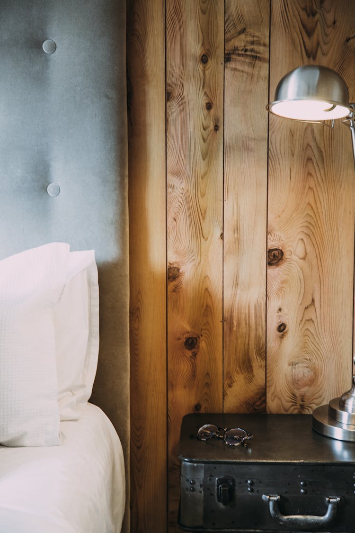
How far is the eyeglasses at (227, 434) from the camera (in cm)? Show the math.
Endpoints: (196, 432), (251, 439)
Real size ≈ 15.3 cm
Size in the image = √((251 − 196)² + (439 − 432)²) = 55 px
Focal length ≈ 430 px
Depth = focal length × real size / size in the image = 430 × 15.3 / 55 = 119.6 cm
